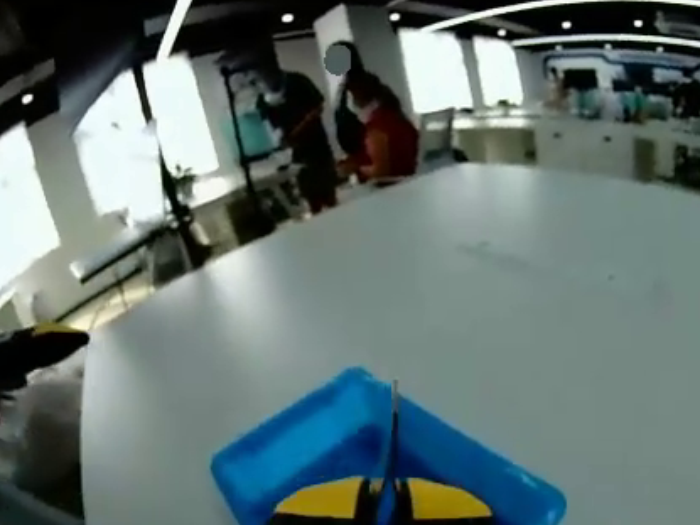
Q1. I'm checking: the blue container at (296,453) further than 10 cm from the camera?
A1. Yep.

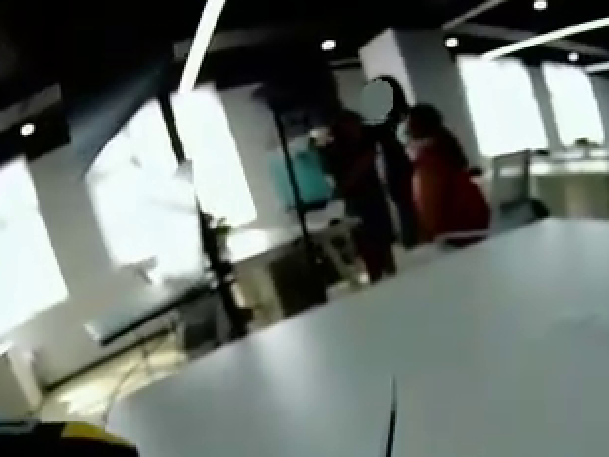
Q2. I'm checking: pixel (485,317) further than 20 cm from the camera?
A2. Yep.

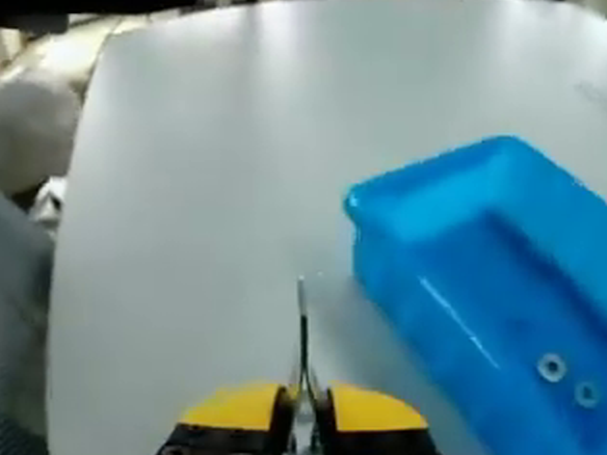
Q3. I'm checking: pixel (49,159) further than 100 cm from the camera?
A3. Nope.

